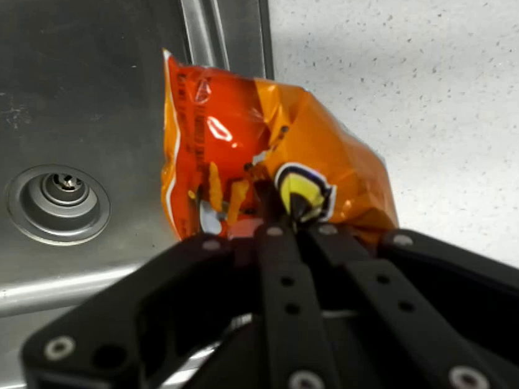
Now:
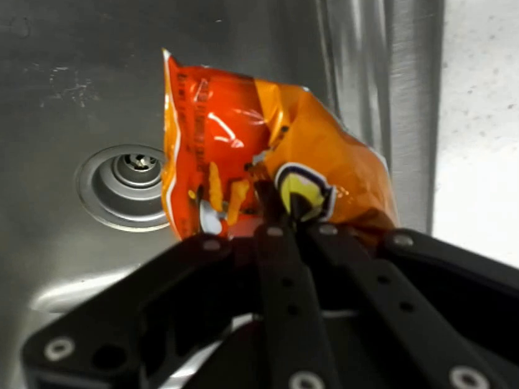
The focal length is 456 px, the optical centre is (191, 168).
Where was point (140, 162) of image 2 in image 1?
[67, 182]
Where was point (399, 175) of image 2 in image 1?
hidden
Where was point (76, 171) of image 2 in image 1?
[6, 185]
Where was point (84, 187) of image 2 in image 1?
[12, 201]
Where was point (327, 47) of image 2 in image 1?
hidden
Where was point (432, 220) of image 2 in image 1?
hidden
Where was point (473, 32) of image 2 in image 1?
hidden
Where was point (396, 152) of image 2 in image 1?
hidden
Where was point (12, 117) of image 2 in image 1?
out of view
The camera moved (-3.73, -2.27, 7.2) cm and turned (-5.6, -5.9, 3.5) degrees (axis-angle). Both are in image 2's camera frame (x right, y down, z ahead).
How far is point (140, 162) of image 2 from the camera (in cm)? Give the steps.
Same point in image 1: (67, 182)
Lens distortion: small
Without the rotation = (67, 182) rotated by (5.6, 5.9, -3.5) degrees = (116, 144)
Parallax in x = 116 - 140 = -24 px
Pixels from centre = 116 - 191 = -75 px
Depth = (focal length × move right - pixels from centre × move ahead) / parallax = (456 × (-3.73) - (-75) × 7.2) / (-24) = (-1700.88 - (-540)) / (-24) = -1160.88 / (-24) = 48.4 cm
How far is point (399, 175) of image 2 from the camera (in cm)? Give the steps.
Same point in image 1: hidden, so can't triangulate
Estimated depth ≈ 26.8 cm
